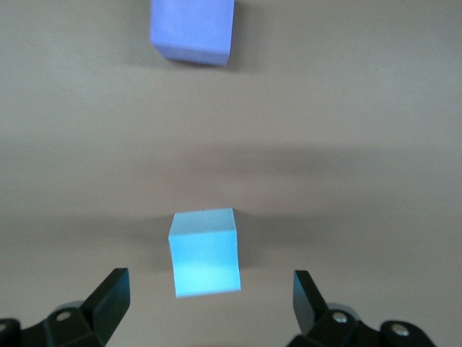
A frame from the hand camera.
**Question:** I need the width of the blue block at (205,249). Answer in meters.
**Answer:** 0.06 m

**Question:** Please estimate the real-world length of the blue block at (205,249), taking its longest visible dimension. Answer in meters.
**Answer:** 0.08 m

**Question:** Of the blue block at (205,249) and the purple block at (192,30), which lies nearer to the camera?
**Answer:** The purple block

